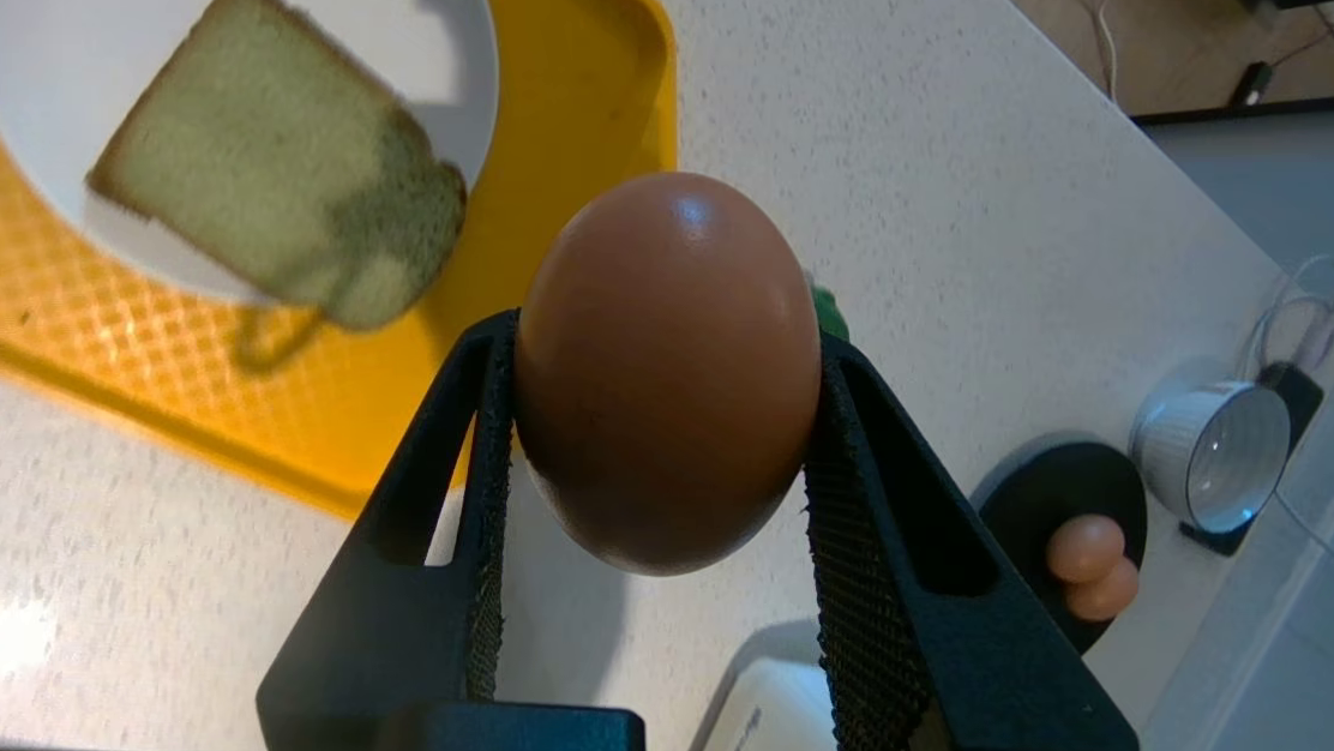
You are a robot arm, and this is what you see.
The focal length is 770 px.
Judging by the image, how wide do you think the pale bowl at (1218,455) is? Answer in a sentence.
=> To fit around the pale bowl at (1218,455), the fingers should spread 115 mm.
Tell which is farther away: the brown egg at (667,371) or the black round dish at (1059,502). Answer in a sentence.
=> Seen from the camera, of the brown egg at (667,371) and the black round dish at (1059,502) the further one is the black round dish.
Say how far the black round dish at (1059,502) is from the brown egg at (667,371). Answer in a sentence.
=> Taking depth into account, the black round dish at (1059,502) and the brown egg at (667,371) are 617 mm apart.
